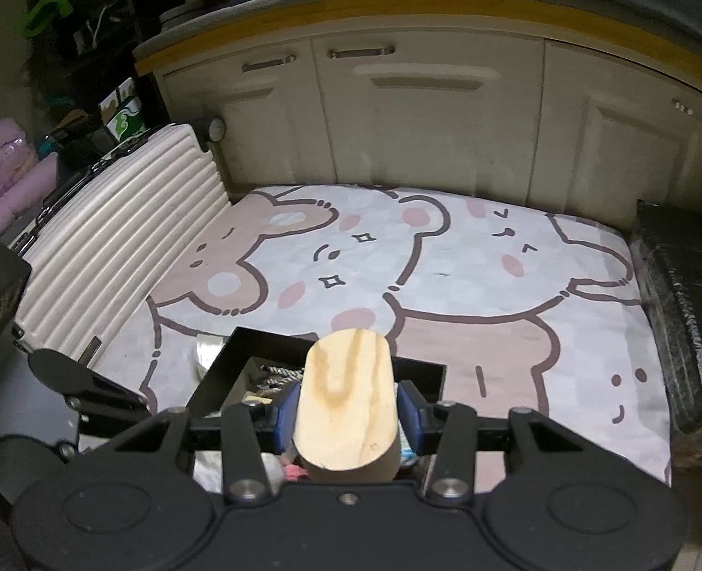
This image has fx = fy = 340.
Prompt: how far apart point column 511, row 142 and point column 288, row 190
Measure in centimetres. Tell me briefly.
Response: Somewhere around 39.7 cm.

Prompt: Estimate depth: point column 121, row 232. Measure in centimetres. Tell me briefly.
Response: Depth: 42.1 cm.

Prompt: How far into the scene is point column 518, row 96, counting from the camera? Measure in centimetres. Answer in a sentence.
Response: I'd say 39.9 cm.

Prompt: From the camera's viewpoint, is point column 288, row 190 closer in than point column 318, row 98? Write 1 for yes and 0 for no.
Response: 0

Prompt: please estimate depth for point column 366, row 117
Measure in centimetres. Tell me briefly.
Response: About 48.7 cm from the camera.

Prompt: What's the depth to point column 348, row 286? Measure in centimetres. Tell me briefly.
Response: Somewhere near 43.7 cm.

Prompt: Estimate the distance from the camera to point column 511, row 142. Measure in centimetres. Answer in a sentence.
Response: That's 45.6 cm.

